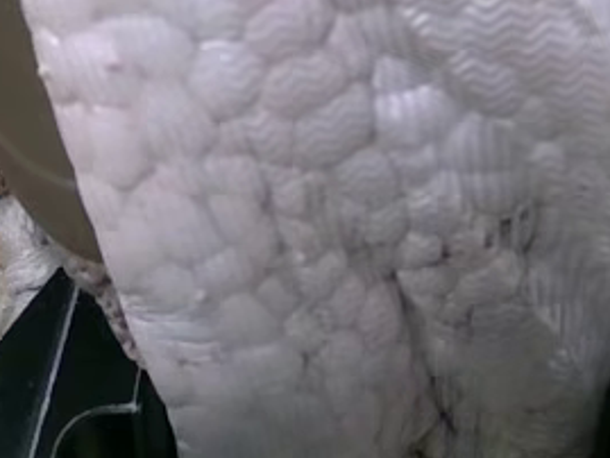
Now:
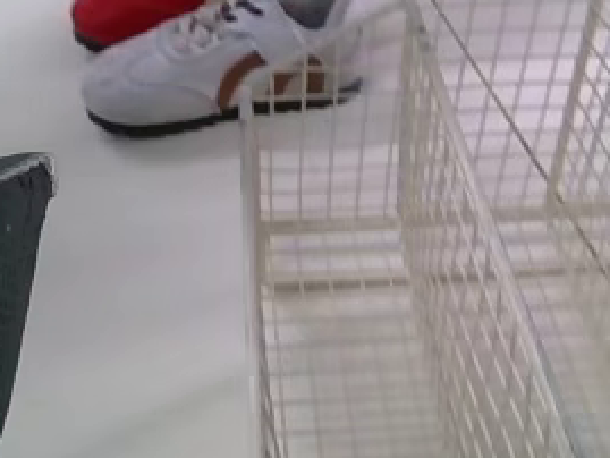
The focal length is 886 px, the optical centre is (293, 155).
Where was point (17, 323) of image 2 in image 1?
on the gripper
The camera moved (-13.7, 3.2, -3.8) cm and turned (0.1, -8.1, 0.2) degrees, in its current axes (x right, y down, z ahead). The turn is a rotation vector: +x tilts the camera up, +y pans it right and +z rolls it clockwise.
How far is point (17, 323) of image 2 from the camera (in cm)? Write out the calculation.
Match in image 1: it moves with the camera, so can't triangulate
Estimated depth ≈ 9.1 cm
